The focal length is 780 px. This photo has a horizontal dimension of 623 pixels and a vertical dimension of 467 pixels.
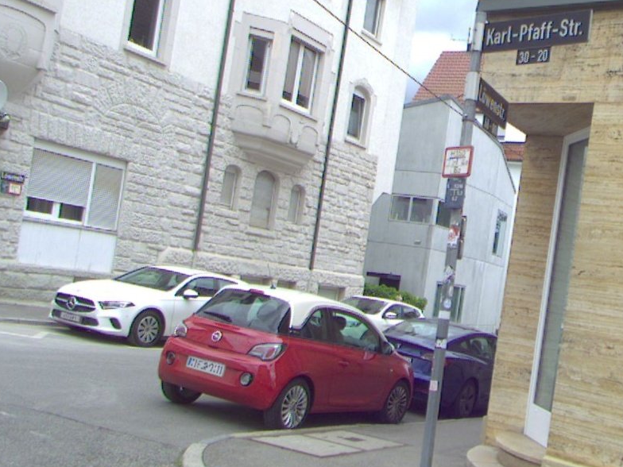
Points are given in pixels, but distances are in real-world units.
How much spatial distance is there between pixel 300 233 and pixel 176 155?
5.03 m

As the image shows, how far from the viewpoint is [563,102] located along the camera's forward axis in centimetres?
627

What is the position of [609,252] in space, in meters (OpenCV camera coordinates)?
(2.31, 0.13, 5.82)

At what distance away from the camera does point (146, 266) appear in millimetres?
19077

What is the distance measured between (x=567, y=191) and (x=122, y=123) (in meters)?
12.8

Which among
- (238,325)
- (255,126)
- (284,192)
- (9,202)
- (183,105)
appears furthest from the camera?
(284,192)

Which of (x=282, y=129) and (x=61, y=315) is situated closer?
(x=61, y=315)

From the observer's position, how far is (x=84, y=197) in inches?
699

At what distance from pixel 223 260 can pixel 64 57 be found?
6.12m

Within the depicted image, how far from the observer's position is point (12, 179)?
16346 millimetres

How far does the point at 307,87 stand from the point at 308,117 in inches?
38.2

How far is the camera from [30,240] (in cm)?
1688

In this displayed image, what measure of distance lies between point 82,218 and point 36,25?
154 inches

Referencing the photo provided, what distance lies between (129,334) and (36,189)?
464cm

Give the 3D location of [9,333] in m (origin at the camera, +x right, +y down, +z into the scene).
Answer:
(-4.54, 1.50, 13.08)

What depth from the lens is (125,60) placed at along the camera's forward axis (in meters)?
18.1

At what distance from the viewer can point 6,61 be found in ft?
51.5

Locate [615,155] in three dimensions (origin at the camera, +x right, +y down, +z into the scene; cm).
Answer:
(238, -60, 589)

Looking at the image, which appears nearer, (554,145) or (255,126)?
(554,145)

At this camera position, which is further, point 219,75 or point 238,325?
point 219,75

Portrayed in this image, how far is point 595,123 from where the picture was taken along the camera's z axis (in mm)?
6070

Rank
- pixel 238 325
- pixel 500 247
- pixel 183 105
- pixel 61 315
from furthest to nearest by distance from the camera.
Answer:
pixel 500 247 > pixel 183 105 > pixel 61 315 > pixel 238 325

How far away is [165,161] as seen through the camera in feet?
63.2
